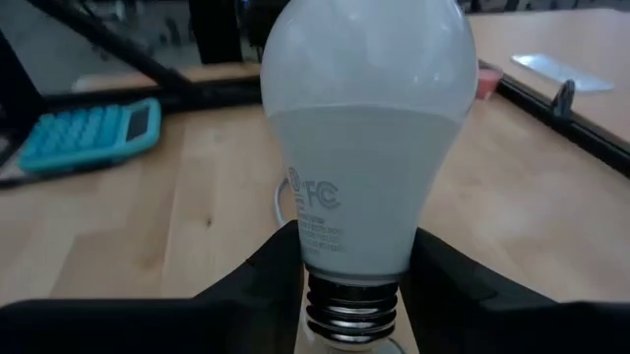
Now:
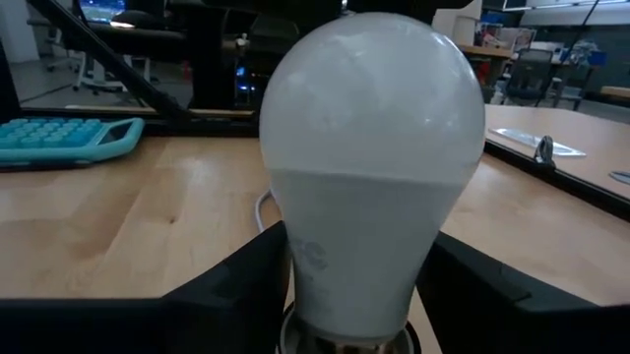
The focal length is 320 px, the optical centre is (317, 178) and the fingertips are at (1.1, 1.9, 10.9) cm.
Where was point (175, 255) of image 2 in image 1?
[219, 262]
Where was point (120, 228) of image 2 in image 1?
[168, 235]
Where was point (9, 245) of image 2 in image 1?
[86, 261]
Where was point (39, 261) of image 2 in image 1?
[114, 276]
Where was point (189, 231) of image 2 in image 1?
[225, 234]
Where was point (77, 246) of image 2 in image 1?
[137, 258]
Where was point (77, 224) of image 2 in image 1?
[132, 234]
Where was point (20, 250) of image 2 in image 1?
[95, 266]
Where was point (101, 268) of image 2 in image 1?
[163, 283]
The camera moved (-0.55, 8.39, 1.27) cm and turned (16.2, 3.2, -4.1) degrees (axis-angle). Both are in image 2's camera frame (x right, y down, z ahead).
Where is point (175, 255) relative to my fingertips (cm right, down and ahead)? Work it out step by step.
Same point in image 1: (219, 262)
Lens distortion: small
With the camera's turn undone = (219, 262) rotated by (-16.2, -3.2, 4.1) degrees = (175, 363)
Shift in y = 363 - 255 = 108 px
Pixels from centre = 363 - 178 = 185 px
Depth = (focal length * move down - pixels from centre * move ahead) / shift = (320 * 8.39 - 185 * 1.27) / 108 = (2684.8 - 234.95) / 108 = 2449.85 / 108 = 22.7 cm
Right of the camera = (x - centre x) * depth / focal length = (175 - 317) * 22.7 / 320 = -10.1 cm
Down from the camera = (y - centre y) * depth / focal length = (255 - 178) * 22.7 / 320 = 5.5 cm
Offset = (right, down, depth) - fingertips = (-10.1, 5.5, 22.7) - (1.1, 1.9, 10.9) = (-11.2, 3.6, 11.8) cm
If I closed now, would that point be between the fingertips? no
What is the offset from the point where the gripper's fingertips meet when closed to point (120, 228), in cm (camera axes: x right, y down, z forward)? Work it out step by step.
Same point in image 1: (168, 235)
Lens distortion: small
With the camera's turn undone = (168, 235) rotated by (-16.2, -3.2, 4.1) degrees = (122, 326)
Shift in y = 326 - 228 = 98 px
Pixels from centre = 326 - 178 = 148 px
Depth = (focal length * move down - pixels from centre * move ahead) / shift = (320 * 8.39 - 148 * 1.27) / 98 = (2684.8 - 187.96) / 98 = 2496.84 / 98 = 25.5 cm
Right of the camera: about -15.9 cm
Down from the camera: about 4.0 cm
Offset = (right, down, depth) - fingertips = (-15.9, 4.0, 25.5) - (1.1, 1.9, 10.9) = (-17.0, 2.1, 14.6) cm
If I closed now, would that point be between the fingertips? no
